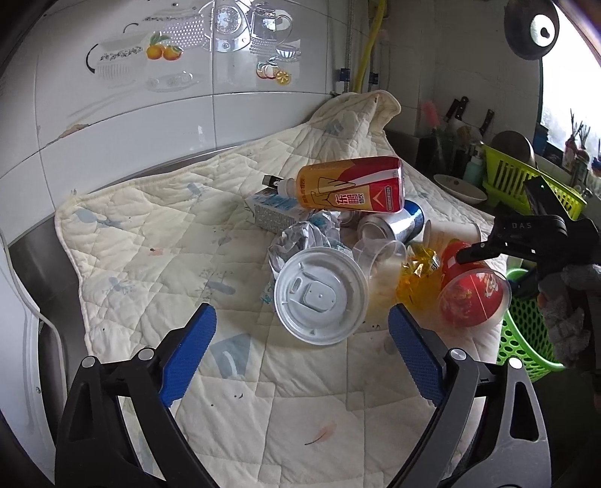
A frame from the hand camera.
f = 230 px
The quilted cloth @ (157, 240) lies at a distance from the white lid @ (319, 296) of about two hundred seventy-eight millimetres.
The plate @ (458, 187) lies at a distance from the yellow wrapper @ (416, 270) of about five hundred eighty-five millimetres.
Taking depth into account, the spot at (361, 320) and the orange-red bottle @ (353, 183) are one hundred fifty-nine millimetres apart.
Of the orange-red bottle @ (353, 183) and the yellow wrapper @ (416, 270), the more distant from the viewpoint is the orange-red bottle.
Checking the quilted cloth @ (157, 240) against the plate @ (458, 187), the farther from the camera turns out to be the plate.
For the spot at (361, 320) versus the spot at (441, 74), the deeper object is the spot at (441, 74).
